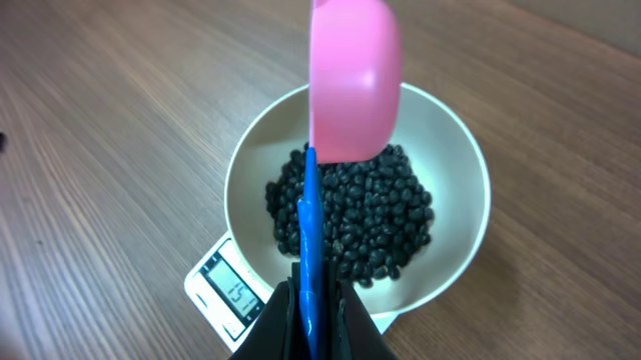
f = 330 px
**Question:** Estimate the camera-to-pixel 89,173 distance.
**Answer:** about 14.5 inches

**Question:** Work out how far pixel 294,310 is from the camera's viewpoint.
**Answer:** about 3.1 inches

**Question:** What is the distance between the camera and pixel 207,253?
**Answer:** about 11.5 inches

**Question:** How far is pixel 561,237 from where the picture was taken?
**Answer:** about 10.7 inches

